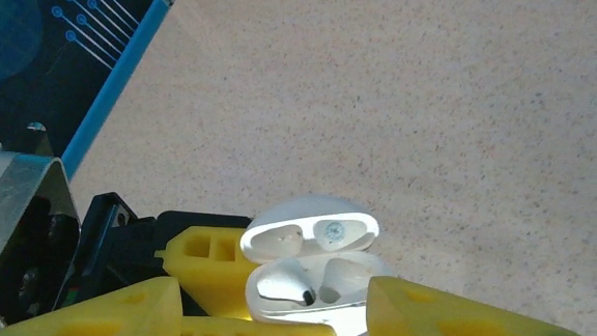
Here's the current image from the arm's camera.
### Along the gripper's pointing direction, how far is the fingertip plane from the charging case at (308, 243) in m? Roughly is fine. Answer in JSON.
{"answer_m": 0.04}

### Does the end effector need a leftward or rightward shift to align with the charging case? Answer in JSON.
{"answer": "right"}

